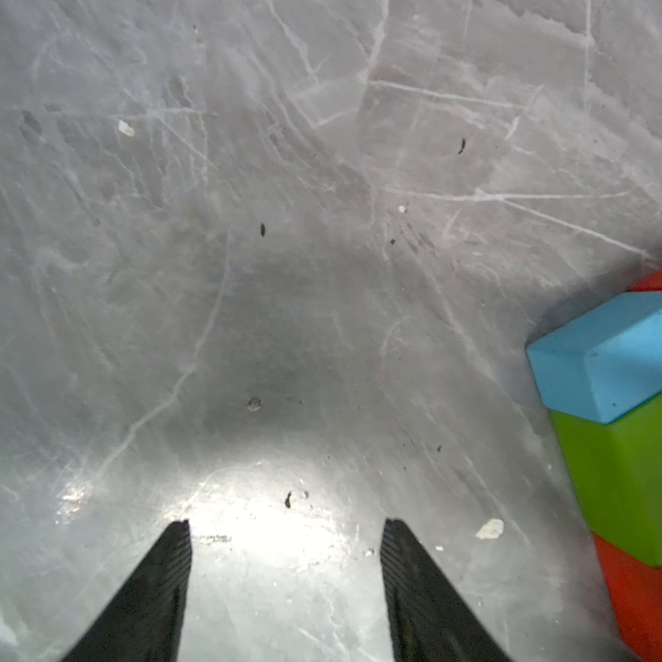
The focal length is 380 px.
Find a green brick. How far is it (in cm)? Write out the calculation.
Pixel: (625, 458)
Endpoints: (614, 421), (656, 566)
Size in pixels = √((656 - 614)² + (566 - 421)²) = 151 px
Actual size ≈ 6.1 cm
Depth = focal length · actual size / size in pixels = 380 · 6.1 / 151 = 15.4 cm
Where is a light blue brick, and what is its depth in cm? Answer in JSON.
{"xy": [628, 347], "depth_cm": 14.4}
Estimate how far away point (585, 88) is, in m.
0.167
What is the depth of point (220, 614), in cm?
14.8
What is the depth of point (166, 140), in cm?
13.7
